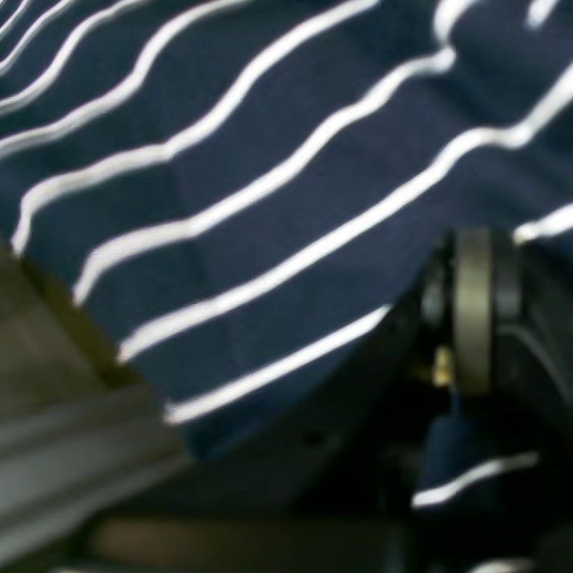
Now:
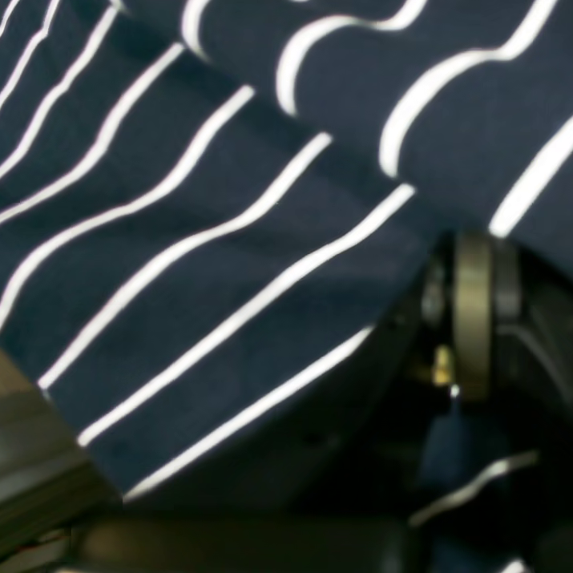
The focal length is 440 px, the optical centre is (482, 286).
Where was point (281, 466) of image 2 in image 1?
on the gripper
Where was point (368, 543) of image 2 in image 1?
on the gripper
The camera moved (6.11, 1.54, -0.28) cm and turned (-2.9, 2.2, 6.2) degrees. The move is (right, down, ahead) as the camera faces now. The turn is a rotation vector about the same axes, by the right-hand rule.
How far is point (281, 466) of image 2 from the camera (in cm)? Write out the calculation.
Match in image 1: it moves with the camera, so can't triangulate
Estimated depth ≈ 5.3 cm
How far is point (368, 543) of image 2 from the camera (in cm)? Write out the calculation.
Match in image 1: it moves with the camera, so can't triangulate
Estimated depth ≈ 3.9 cm
